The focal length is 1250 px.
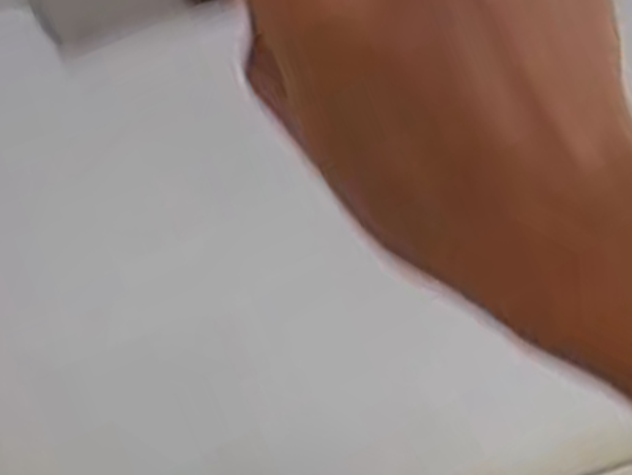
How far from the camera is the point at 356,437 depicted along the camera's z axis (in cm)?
72.3

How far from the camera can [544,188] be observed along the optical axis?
0.255 meters

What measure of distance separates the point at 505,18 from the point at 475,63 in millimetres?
11

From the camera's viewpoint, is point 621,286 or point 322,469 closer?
point 621,286

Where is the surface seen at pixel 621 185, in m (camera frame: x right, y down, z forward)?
(0.065, -0.011, 0.263)

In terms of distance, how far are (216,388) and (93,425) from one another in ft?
0.259

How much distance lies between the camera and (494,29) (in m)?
0.241

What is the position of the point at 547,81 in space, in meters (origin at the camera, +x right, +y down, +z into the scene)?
(0.046, -0.031, 0.250)

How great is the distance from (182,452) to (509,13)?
1.791ft

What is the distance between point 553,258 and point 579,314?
1.6cm

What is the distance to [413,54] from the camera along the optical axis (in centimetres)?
23.7

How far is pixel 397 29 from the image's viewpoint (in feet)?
0.771

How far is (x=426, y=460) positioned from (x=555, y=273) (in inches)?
18.53

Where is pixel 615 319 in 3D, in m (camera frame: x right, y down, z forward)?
(0.065, 0.018, 0.267)

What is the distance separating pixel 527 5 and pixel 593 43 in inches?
0.94

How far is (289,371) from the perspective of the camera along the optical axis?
0.720 metres

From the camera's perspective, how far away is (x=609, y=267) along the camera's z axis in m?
0.264

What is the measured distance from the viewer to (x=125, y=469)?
29.75 inches

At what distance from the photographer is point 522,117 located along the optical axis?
249 millimetres
